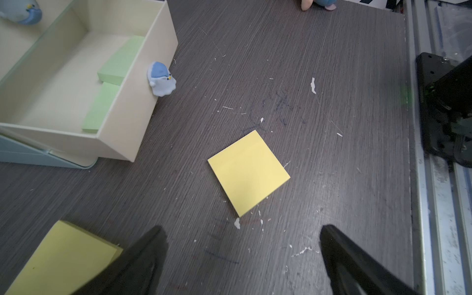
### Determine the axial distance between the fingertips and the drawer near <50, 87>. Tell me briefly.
About 0.148 meters, forward only.

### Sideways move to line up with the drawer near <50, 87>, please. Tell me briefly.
I'd say 0.234 meters left.

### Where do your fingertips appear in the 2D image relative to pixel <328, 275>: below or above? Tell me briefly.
The fingertips appear above pixel <328, 275> in the 2D image.

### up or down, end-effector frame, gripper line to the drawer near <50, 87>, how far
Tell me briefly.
Looks like 0.052 meters up.

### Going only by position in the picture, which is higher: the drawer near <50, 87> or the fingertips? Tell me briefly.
The drawer near <50, 87> is higher in the picture.

